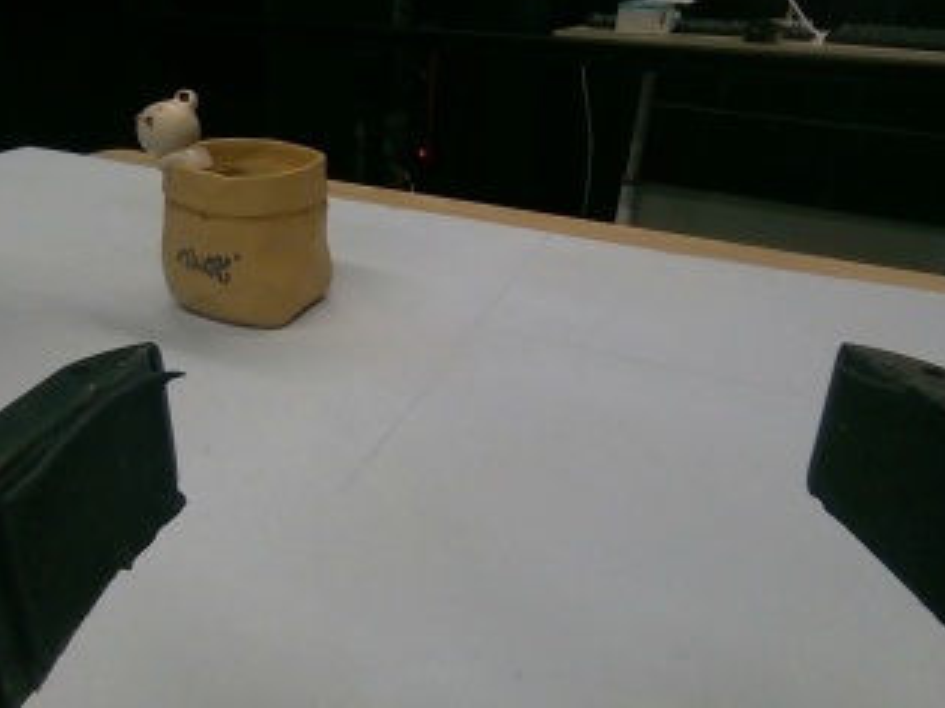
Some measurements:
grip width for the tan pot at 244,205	0.078 metres.
